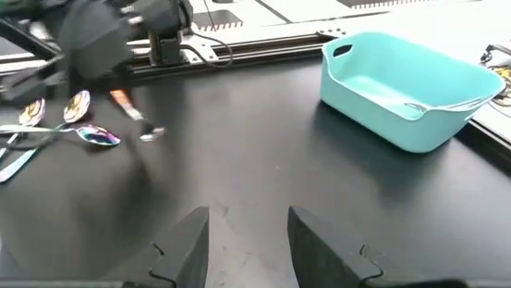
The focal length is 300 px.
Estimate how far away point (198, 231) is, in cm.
8.1
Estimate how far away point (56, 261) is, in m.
0.277
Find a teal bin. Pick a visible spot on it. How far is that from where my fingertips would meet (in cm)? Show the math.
Where the fingertips would meet: pixel (249, 219), depth ≈ 10.9 cm
Teal bin: pixel (408, 88), depth ≈ 46.7 cm
Forward = object depth - fingertip depth = 46.7 - 10.9 = 35.8 cm
Right of the fingertips ≈ 28.6 cm
Down from the fingertips ≈ -14.3 cm
Total distance = √(forward² + right² + down²) = √(35.8² + 28.6² + (-14.3)²) = 48.0 cm
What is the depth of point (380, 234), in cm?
30.3
